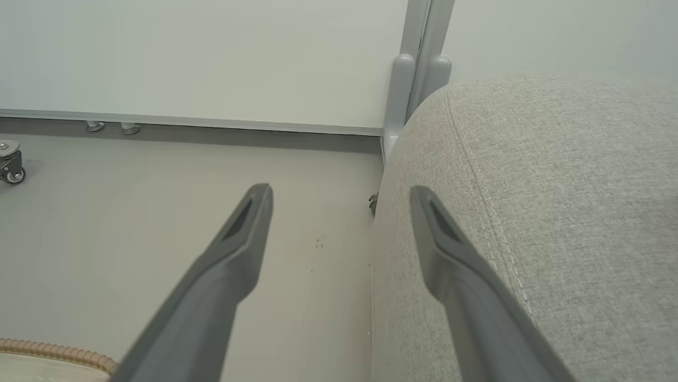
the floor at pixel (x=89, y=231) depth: 56.8 cm.
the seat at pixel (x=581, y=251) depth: 16.7 cm.
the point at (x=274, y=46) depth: 58.7 cm.
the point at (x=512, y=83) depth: 29.3 cm.
